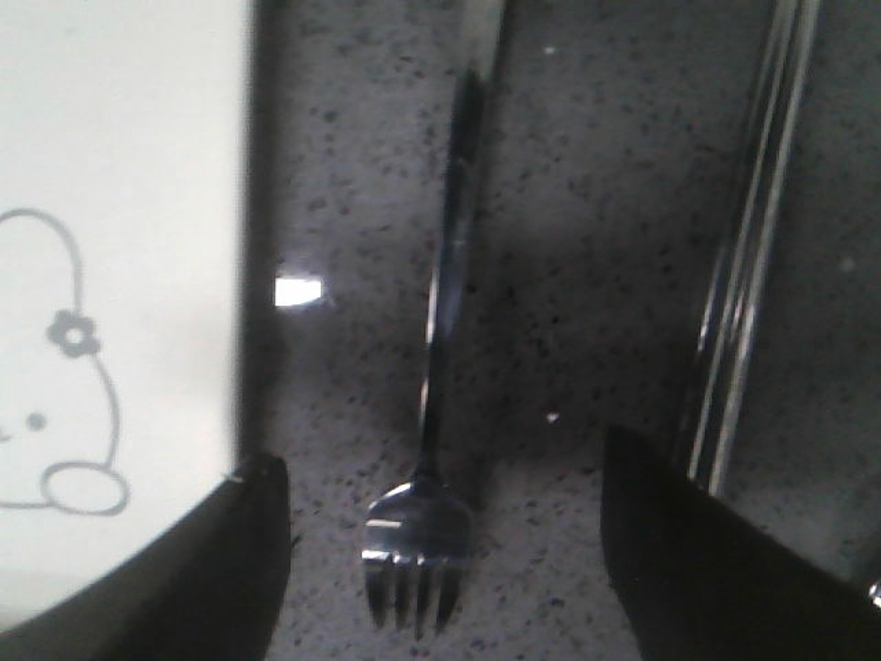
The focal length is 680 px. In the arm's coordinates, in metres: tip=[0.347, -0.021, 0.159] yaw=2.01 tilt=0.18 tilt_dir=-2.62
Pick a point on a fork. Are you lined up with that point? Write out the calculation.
Fork: pixel (417, 529)
Spot straight below the gripper: (454, 419)
Offset right in the image ~ -0.008 m
Offset up in the image ~ -0.025 m
Image right, in the arm's axes = (cos(yaw), sin(yaw)) = (cos(2.01), sin(2.01)) = (-0.425, 0.905)
Image up, in the arm's axes = (-sin(yaw), cos(yaw)) = (-0.905, -0.425)
Move = offset right * image right + offset up * image up = -0.008 * (-0.425, 0.905) + (-0.025) * (-0.905, -0.425) = (0.026, 0.003) m
Goal = tip + move = (0.347, -0.021) + (0.026, 0.003) = (0.373, -0.018) m
Distance to move = sqrt(0.026**2 + 0.003**2) = 0.026 m
Lined up (within 0.02 m)? 0.026 >= 0.02, so no
